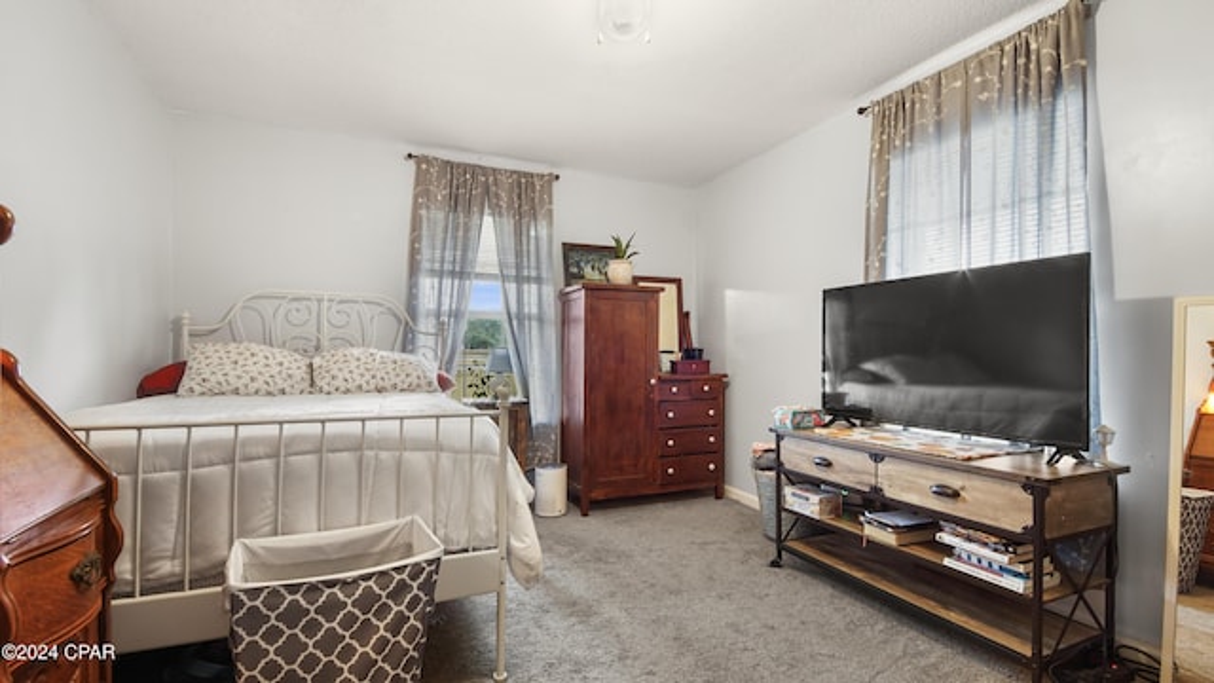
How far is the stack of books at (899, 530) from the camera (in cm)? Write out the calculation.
Endpoints: (862, 528), (939, 528)
Actual size ~ 32.0 cm
Size in pixels = 939 - 862 = 77 px
Focal length ~ 560 px
Depth = focal length * actual size / size in pixels = 560 * 32.0 / 77 = 232.7 cm
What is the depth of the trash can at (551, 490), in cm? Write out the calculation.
Endpoints: (551, 464), (550, 517)
Actual size ~ 35.6 cm
Size in pixels = sqrt((551 - 550)**2 + (517 - 464)**2) = 53 px
Depth = focal length * actual size / size in pixels = 560 * 35.6 / 53 = 376.2 cm
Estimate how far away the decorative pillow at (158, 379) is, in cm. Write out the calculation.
Endpoints: (136, 397), (185, 361)
Actual size ~ 31.5 cm
Size in pixels = sqrt((185 - 136)**2 + (397 - 361)**2) = 61 px
Depth = focal length * actual size / size in pixels = 560 * 31.5 / 61 = 289.2 cm
